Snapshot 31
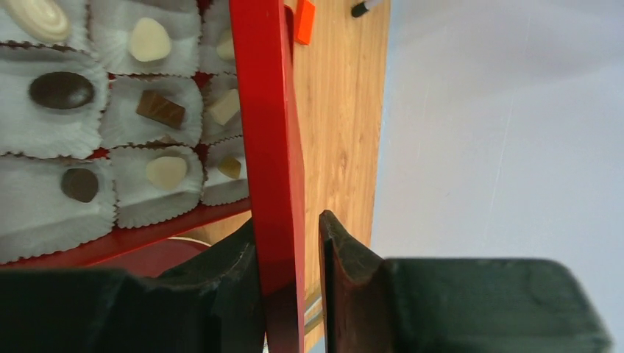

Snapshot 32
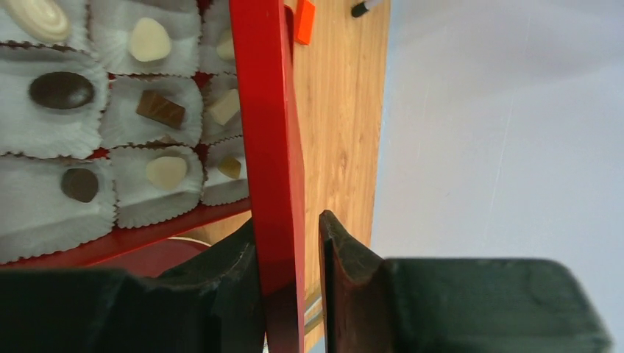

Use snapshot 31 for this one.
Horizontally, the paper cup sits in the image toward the left.
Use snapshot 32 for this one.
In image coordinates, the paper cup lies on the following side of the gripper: left.
